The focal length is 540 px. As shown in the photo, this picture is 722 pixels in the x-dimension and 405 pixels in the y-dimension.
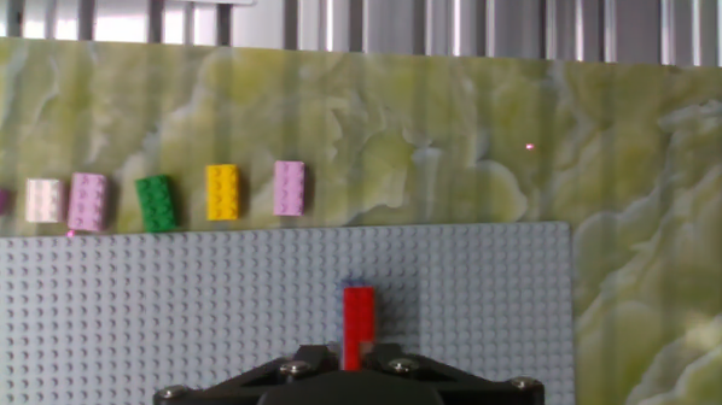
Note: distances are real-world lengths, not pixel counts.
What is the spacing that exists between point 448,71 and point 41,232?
25.7cm

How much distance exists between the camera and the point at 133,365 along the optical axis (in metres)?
0.32

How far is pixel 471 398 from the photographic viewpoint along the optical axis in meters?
0.12

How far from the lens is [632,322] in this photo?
0.34 metres

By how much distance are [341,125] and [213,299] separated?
0.13 m

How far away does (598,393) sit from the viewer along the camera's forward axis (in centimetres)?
33.8

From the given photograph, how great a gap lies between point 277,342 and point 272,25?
189mm

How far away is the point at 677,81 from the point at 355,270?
23.7 centimetres

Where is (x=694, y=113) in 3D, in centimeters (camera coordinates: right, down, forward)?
(21.2, -5.6, 34.9)

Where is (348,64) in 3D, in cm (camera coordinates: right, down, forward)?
(-0.8, -8.4, 33.1)

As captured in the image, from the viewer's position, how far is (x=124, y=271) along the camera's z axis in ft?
1.03

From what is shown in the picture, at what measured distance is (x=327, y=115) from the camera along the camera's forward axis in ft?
1.08

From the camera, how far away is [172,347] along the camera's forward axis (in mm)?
316

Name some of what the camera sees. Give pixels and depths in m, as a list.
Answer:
- yellow brick [222,191]: 0.313 m
- red brick [357,324]: 0.287 m
- pink brick [287,187]: 0.317 m
- green brick [158,203]: 0.309 m

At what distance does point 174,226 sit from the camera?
12.21 inches

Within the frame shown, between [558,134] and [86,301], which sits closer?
[86,301]
